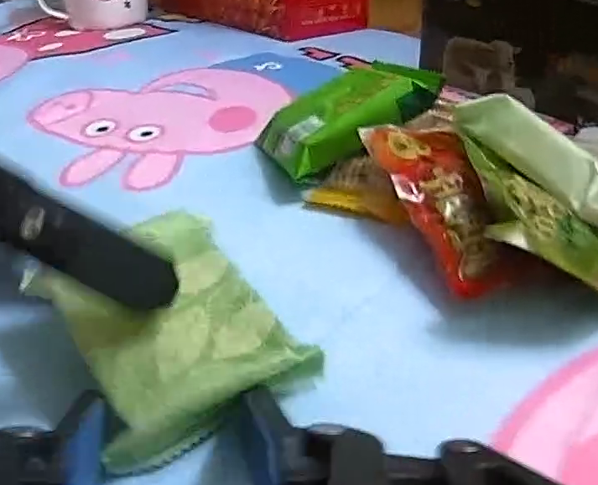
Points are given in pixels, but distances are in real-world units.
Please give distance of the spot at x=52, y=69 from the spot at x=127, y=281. 14.8 inches.
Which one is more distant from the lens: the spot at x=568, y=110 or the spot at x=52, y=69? The spot at x=52, y=69.
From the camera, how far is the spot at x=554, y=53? 11.3 inches.
